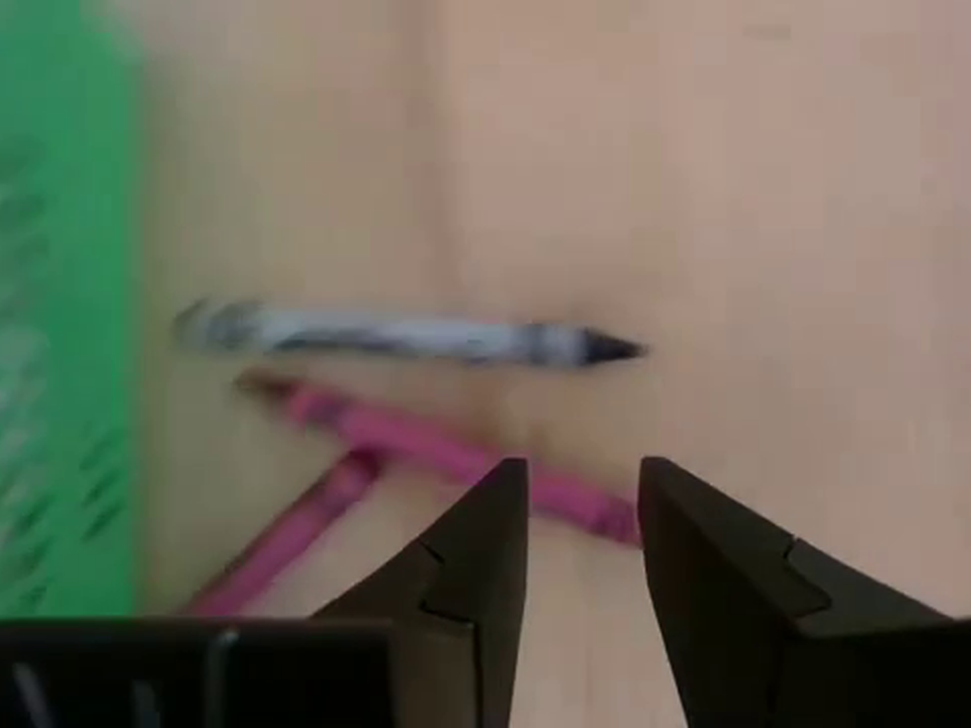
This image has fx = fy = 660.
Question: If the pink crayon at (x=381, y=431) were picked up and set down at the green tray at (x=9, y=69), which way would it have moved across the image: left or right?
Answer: Left

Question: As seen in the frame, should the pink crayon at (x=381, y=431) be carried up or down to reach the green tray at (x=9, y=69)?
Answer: Up

